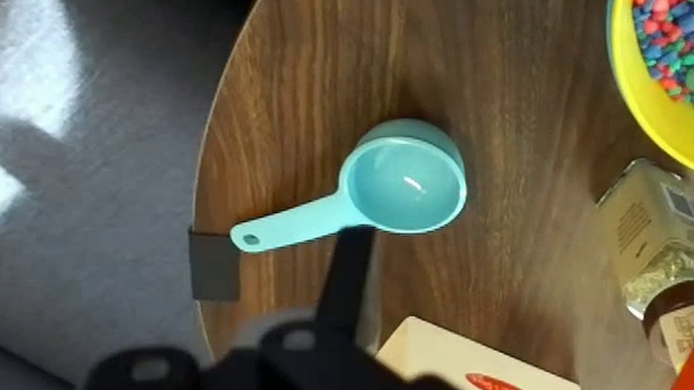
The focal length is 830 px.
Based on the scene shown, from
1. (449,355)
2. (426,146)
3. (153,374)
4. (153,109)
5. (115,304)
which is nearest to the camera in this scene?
(153,374)

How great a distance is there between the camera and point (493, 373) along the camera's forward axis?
1.650 feet

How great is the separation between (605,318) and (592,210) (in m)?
0.085

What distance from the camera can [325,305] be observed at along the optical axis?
13.0 cm

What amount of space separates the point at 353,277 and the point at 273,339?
2.2cm

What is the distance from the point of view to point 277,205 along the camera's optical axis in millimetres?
465

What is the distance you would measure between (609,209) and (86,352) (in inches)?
44.72

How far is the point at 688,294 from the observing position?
34.8 cm

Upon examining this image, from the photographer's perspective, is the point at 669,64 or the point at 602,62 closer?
the point at 669,64

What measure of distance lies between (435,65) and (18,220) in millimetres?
991

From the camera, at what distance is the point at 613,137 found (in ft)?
1.391

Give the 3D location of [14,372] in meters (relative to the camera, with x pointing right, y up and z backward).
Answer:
(-0.519, -0.278, -1.415)

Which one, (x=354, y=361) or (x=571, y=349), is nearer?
(x=354, y=361)

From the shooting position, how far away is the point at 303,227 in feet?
1.464

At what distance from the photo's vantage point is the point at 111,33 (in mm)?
1122

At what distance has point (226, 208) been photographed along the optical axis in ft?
1.537

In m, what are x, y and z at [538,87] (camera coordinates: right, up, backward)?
(0.097, 0.054, -0.410)

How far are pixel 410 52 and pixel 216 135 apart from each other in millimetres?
111

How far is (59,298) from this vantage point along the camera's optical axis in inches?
52.49

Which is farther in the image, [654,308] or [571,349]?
[571,349]

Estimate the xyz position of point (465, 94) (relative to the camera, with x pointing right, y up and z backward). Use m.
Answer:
(0.060, 0.051, -0.414)

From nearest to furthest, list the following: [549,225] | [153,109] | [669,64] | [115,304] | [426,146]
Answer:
1. [669,64]
2. [426,146]
3. [549,225]
4. [153,109]
5. [115,304]

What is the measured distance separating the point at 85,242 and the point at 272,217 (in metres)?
0.876
